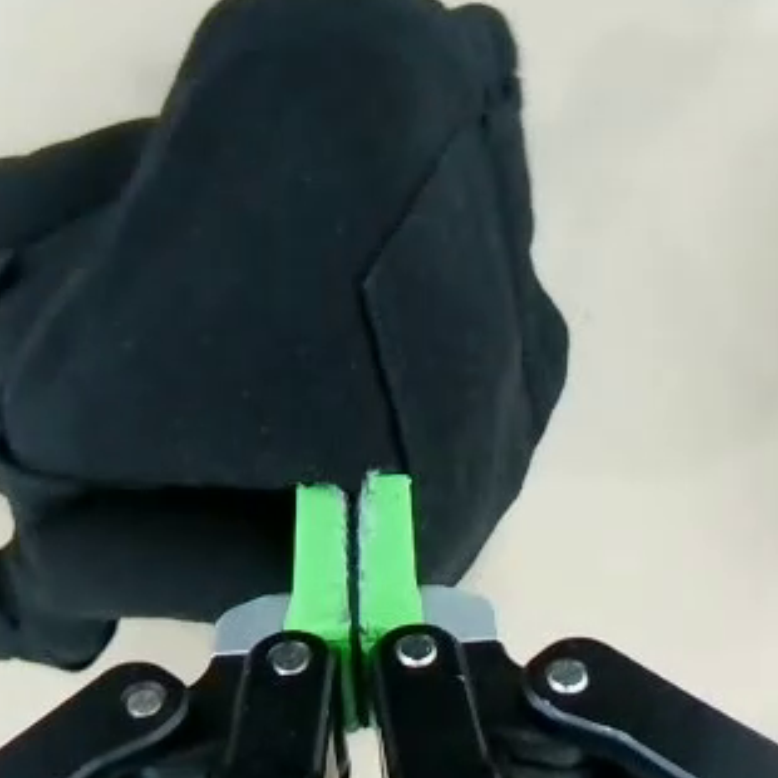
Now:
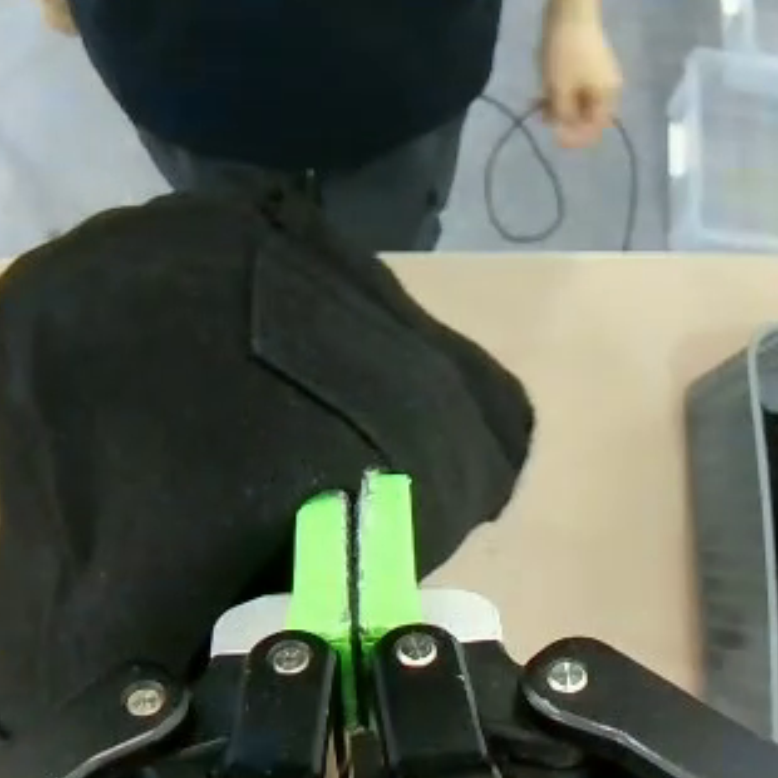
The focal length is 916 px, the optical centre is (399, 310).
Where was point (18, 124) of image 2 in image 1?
out of view
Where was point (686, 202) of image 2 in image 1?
out of view
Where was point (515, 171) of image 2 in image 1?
out of view
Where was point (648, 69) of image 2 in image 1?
out of view
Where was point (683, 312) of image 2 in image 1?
out of view
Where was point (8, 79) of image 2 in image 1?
out of view
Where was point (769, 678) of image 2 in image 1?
out of view
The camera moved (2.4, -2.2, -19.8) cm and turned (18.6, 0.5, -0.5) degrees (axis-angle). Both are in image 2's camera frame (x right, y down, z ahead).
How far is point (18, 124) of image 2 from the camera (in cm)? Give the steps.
In image 1: out of view, so can't triangulate
Depth by eye ≈ 157.7 cm
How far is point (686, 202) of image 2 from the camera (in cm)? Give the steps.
In image 1: out of view, so can't triangulate
Depth by eye ≈ 154.6 cm
